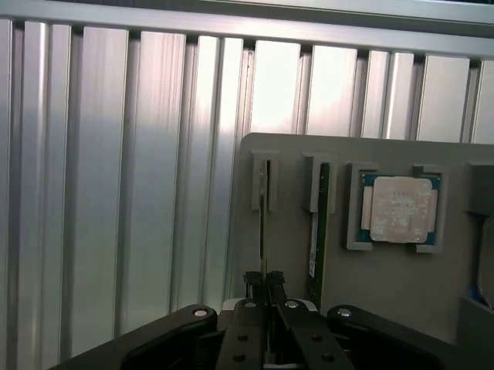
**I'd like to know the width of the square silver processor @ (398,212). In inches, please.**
1.9 inches

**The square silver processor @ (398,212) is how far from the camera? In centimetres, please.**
19.8 centimetres

